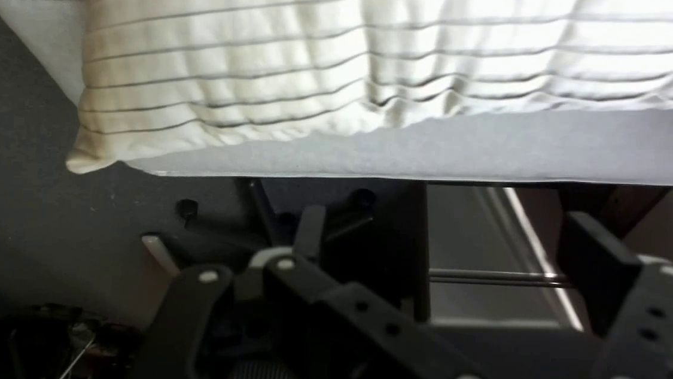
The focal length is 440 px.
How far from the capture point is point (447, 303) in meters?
1.058

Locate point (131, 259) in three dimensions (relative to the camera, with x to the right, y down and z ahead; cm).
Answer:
(-102.1, 34.9, 223.5)

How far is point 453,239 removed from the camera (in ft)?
3.594

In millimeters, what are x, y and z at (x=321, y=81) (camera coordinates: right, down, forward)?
(-13, -93, 374)

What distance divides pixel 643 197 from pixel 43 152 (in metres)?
1.777

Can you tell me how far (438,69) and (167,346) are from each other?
0.310m

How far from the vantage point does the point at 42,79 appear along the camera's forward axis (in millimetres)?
1246

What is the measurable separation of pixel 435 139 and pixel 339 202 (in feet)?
3.253

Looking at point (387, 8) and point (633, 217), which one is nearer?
point (387, 8)

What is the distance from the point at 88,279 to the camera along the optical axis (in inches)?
96.84

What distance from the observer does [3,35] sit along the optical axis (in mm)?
1127

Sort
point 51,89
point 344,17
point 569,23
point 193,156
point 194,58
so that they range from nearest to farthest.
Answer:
point 569,23
point 344,17
point 194,58
point 193,156
point 51,89

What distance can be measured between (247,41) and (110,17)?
10.4 cm

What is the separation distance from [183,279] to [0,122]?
1.666 meters

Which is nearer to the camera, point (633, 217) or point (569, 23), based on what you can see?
point (569, 23)

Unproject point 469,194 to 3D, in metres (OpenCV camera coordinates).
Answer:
(0.357, 0.014, 1.165)

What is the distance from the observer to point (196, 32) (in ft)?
1.139

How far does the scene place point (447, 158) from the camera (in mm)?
489

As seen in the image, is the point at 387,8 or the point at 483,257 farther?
the point at 483,257

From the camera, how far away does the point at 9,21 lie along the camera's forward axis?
36.8 centimetres

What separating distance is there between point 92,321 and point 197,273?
3.722m

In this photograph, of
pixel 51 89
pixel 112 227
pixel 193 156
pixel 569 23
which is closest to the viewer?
pixel 569 23

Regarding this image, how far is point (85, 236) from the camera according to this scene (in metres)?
2.036
